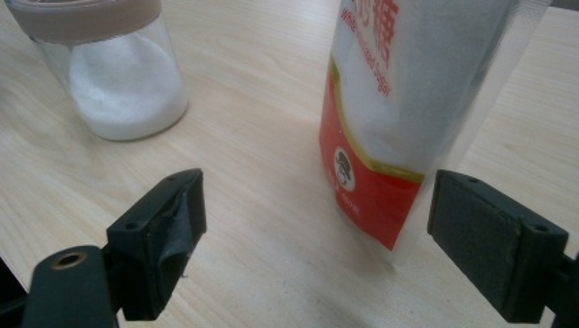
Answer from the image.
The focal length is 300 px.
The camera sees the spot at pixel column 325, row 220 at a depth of 168mm.
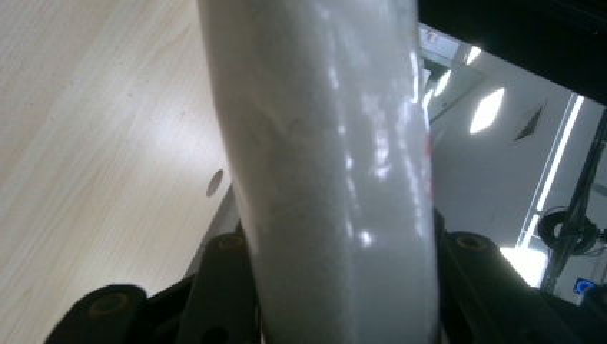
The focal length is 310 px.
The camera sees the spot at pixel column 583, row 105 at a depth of 2376mm.
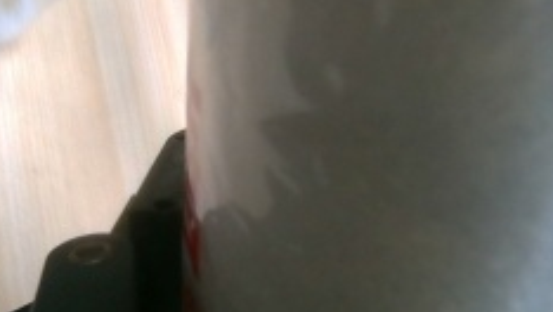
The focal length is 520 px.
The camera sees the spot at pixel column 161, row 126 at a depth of 243mm.
